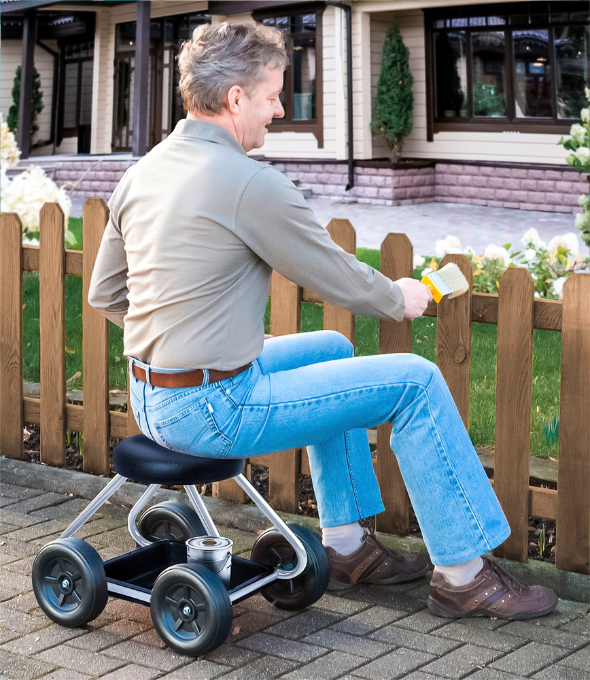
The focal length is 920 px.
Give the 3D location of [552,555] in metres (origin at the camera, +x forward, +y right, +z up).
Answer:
(3.24, 0.91, -0.76)

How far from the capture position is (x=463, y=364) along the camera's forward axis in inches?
124

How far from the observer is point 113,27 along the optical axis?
72.7ft

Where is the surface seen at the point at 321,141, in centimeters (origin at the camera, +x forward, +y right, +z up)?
(1764, 51, 379)

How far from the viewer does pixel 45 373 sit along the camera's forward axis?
4090 mm

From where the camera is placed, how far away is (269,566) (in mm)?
2725

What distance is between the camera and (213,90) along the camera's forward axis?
2.48m

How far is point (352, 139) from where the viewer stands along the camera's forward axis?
657 inches

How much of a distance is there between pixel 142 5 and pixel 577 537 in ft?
57.8

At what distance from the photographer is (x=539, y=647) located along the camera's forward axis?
8.31ft

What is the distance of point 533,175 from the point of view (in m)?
15.4

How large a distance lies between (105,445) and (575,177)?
40.6ft

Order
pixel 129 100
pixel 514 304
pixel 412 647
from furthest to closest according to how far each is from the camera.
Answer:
pixel 129 100, pixel 514 304, pixel 412 647

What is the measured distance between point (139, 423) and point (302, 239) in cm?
72

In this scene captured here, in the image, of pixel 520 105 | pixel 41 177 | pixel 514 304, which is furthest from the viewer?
pixel 520 105

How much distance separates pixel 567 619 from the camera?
2725mm

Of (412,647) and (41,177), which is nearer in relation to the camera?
(412,647)

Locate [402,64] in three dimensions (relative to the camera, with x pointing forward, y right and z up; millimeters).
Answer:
(16781, 1947, 5013)

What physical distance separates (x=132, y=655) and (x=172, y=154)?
1373 mm

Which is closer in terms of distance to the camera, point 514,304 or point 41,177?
point 514,304

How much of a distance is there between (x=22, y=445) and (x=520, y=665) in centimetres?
259

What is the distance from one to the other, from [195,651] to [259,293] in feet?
3.23

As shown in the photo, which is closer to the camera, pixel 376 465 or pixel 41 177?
pixel 376 465
